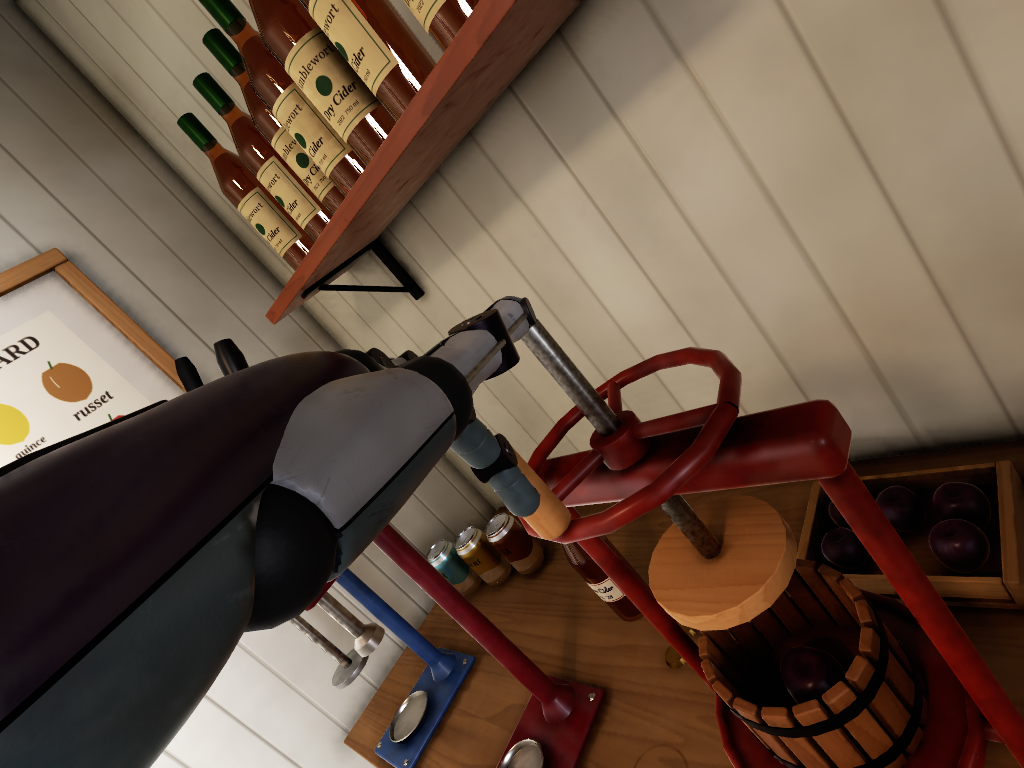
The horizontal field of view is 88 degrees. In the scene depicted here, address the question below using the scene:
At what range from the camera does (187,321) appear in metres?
1.089

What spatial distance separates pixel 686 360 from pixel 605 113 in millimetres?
381

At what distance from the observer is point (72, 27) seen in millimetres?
1008

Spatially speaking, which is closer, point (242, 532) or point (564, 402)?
point (242, 532)

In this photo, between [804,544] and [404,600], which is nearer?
[804,544]

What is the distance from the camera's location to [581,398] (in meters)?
0.333

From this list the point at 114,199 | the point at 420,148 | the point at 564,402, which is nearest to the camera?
the point at 420,148

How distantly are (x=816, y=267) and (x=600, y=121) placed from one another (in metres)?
0.297

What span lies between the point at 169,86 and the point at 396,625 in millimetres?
1059

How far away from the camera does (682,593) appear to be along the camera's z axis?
366 mm

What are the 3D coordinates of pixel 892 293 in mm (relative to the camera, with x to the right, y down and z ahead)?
(413, -98, 577)

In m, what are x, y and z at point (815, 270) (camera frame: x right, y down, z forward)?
(0.344, -0.129, 0.603)

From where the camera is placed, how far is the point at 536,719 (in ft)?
2.432

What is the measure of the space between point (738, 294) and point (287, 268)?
93.8 centimetres

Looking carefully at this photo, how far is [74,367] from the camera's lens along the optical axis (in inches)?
37.53

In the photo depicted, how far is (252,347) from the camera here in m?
1.153

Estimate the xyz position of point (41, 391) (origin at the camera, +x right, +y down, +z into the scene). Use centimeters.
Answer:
(-81.2, 1.3, 91.8)

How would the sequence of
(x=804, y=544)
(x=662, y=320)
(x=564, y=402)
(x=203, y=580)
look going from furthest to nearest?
(x=564, y=402) → (x=662, y=320) → (x=804, y=544) → (x=203, y=580)

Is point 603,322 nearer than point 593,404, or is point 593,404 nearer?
point 593,404

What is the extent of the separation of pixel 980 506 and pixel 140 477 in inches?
27.85

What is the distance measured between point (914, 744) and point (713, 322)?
0.481 m

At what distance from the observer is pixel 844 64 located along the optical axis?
0.475m

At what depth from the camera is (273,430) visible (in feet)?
0.279
